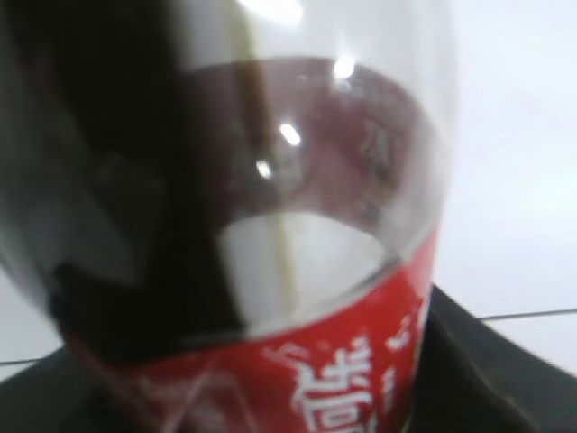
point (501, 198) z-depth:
35.5 centimetres
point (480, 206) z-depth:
35.9 centimetres
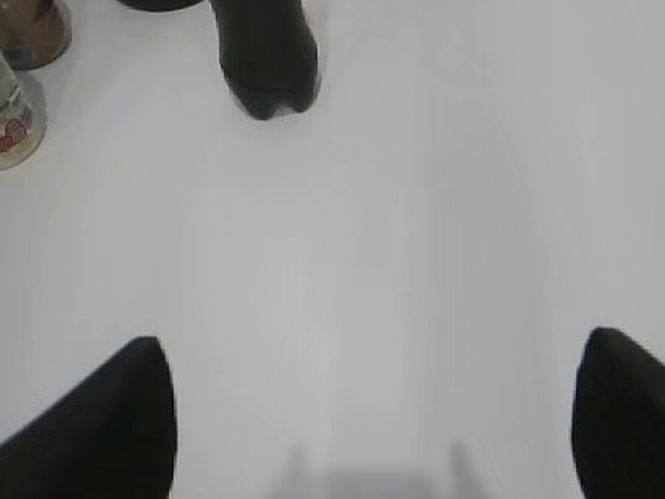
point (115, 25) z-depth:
54.4 centimetres
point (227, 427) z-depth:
36.3 centimetres
